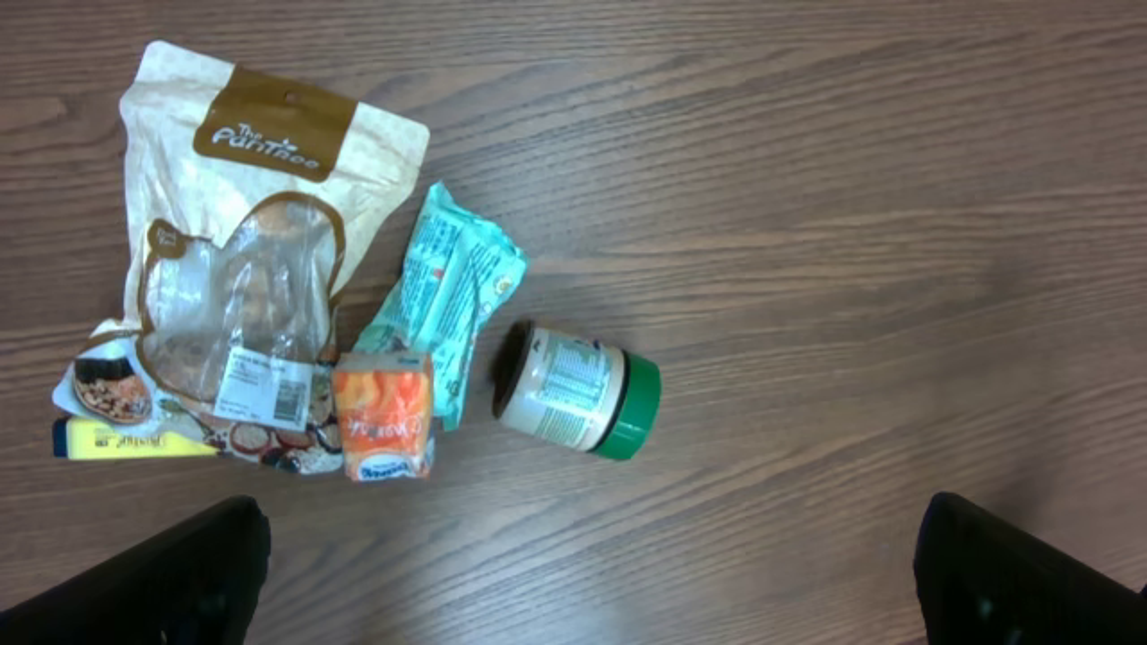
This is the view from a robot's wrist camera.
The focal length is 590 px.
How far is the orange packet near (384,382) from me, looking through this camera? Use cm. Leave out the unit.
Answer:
31.8
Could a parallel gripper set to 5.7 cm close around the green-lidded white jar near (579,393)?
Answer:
no
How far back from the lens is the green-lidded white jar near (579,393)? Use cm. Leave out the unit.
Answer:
32.3
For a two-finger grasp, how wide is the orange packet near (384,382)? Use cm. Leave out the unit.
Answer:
5.1
